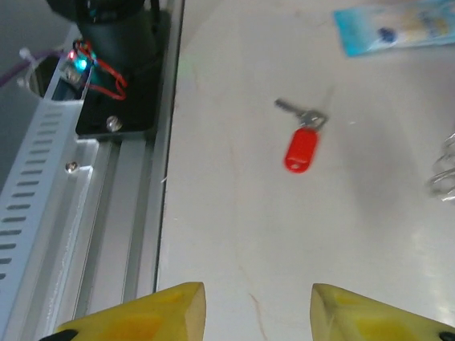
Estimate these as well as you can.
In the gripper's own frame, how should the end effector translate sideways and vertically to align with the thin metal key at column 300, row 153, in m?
0.034 to the right, 0.022 down
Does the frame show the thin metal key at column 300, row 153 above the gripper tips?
yes
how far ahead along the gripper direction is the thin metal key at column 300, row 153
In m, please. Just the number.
0.178
